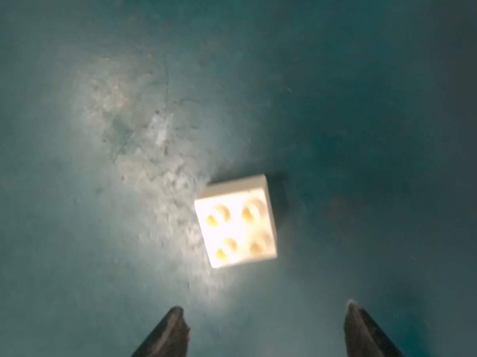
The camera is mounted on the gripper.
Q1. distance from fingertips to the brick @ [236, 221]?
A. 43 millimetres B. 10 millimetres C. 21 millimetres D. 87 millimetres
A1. A.

